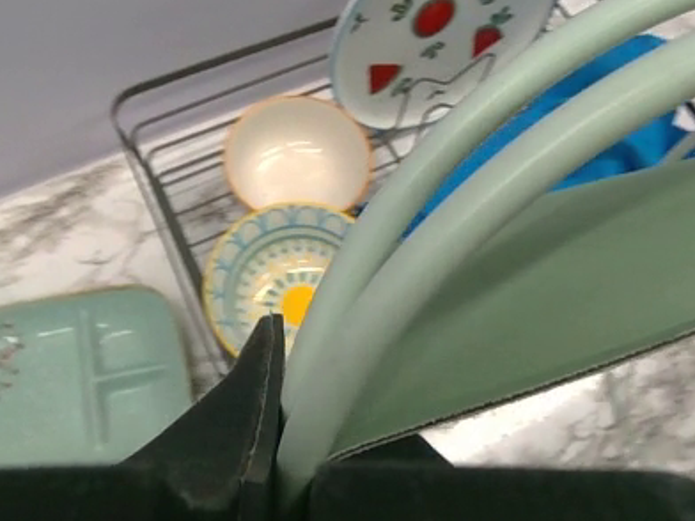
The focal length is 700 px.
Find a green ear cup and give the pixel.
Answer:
[624, 263]

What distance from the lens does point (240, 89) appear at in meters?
0.555

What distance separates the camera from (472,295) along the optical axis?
0.091 m

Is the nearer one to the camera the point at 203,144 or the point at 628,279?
the point at 628,279

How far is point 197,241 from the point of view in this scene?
1.839 feet

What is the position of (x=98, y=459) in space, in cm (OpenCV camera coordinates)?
(-17.7, 14.2, 49.2)

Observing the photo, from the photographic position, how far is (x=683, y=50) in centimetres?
6.7

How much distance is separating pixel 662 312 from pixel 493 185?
2.7 centimetres

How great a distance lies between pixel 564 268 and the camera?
0.090 m

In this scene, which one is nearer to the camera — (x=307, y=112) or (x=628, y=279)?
(x=628, y=279)

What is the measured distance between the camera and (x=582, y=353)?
79 mm

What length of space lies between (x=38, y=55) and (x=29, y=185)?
147mm

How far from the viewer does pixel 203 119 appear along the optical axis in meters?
0.570

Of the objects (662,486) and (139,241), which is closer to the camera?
(662,486)

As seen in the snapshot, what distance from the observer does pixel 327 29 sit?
0.565 m

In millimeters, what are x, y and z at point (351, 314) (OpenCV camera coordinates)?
(0, 6, 76)

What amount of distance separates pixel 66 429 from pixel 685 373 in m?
0.481

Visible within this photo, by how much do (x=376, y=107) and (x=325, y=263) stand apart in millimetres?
157
